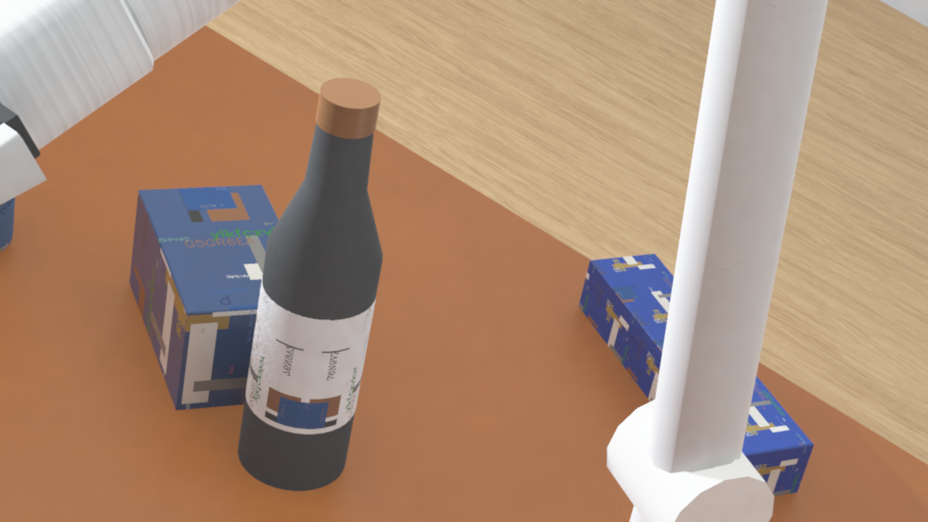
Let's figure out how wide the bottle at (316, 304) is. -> about 0.059 m
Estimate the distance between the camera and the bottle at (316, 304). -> about 0.988 m
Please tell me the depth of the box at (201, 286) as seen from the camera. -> about 1.080 m
